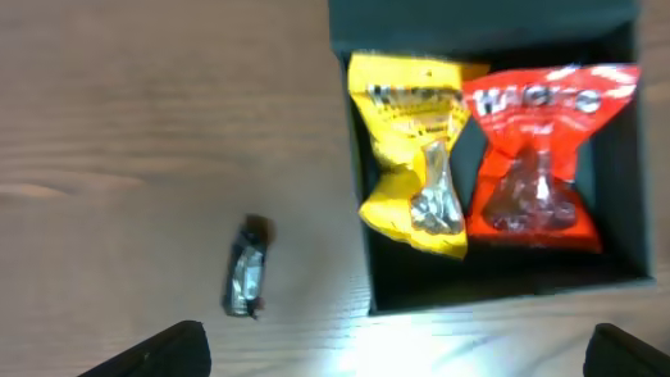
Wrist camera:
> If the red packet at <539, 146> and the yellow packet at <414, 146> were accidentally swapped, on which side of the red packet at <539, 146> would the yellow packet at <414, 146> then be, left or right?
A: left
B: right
B
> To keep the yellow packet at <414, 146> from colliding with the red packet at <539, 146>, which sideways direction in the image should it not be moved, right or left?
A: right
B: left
A
